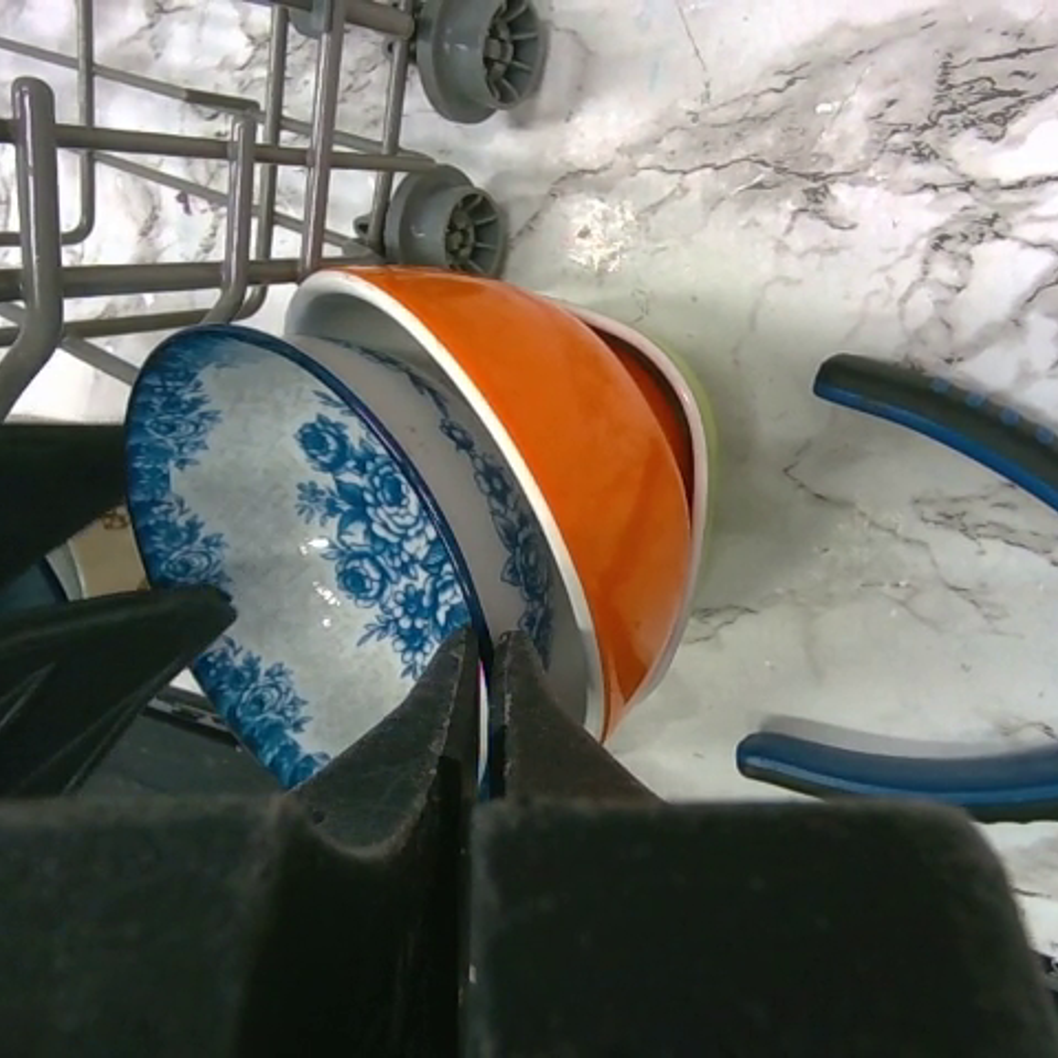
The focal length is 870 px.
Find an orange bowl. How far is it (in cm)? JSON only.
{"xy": [580, 439], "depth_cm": 15.3}
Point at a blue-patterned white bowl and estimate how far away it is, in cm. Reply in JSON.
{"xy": [272, 490], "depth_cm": 21.1}
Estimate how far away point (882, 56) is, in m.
0.185
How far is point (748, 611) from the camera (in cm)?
23.7
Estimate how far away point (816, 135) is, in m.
0.196
